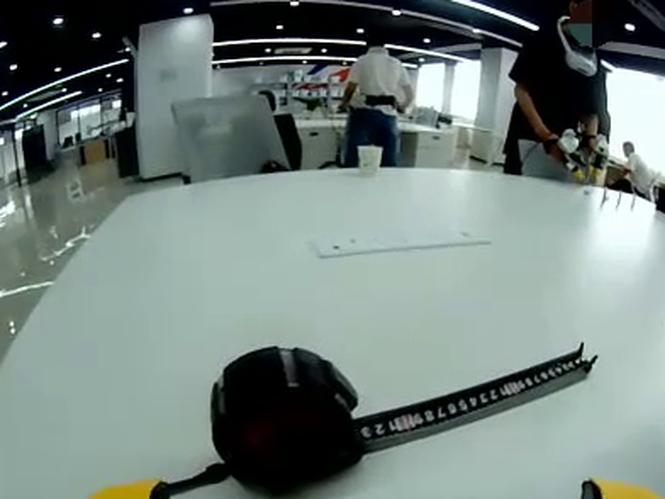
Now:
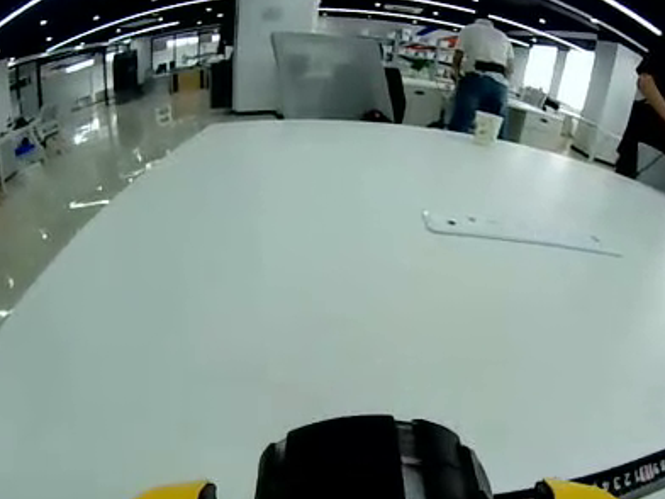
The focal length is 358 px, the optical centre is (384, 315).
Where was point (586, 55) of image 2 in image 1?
[472, 65]
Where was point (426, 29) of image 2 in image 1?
[317, 67]
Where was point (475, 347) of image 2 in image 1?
[359, 329]
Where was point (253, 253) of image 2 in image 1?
[185, 296]
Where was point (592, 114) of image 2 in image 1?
[486, 121]
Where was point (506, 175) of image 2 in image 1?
[387, 197]
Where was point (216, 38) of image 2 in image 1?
[117, 104]
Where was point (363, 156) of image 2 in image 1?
[262, 206]
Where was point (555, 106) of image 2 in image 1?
[448, 120]
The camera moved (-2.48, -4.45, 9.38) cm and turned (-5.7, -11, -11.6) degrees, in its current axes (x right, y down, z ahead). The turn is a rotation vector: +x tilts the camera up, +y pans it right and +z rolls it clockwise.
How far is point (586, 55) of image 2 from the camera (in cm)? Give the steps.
In image 1: (472, 65)
Lens distortion: too large to triangulate
Estimated depth ≈ 407.8 cm
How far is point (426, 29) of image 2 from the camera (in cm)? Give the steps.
In image 1: (317, 67)
Lens distortion: too large to triangulate
Estimated depth ≈ 460.3 cm
